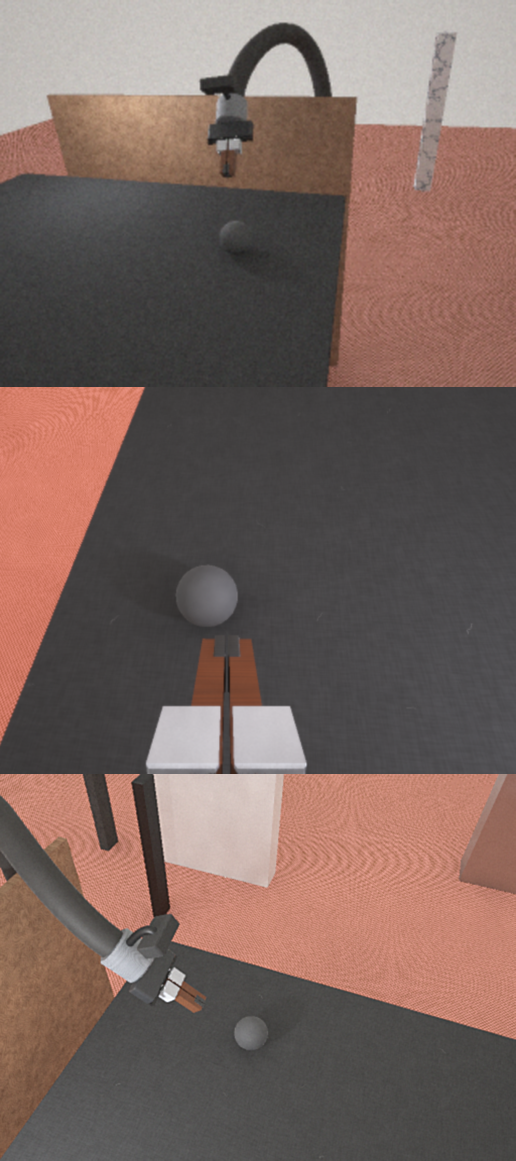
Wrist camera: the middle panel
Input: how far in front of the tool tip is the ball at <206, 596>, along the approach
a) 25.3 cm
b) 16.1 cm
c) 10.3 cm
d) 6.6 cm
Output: c)
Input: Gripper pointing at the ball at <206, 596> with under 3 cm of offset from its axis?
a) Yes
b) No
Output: a)
